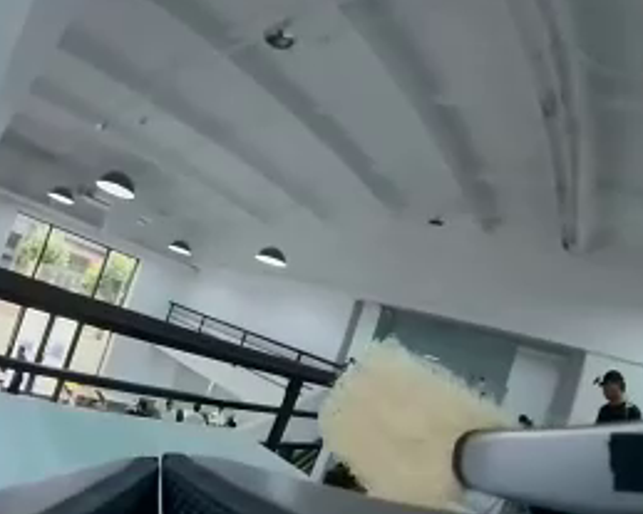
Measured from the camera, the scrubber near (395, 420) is 17 cm away.
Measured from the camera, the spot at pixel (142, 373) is 592 cm away.
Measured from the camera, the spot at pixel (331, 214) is 664 cm away.
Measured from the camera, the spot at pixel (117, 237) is 555 cm away.
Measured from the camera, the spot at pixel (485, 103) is 356 cm away.
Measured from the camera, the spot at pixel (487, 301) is 568 cm away.
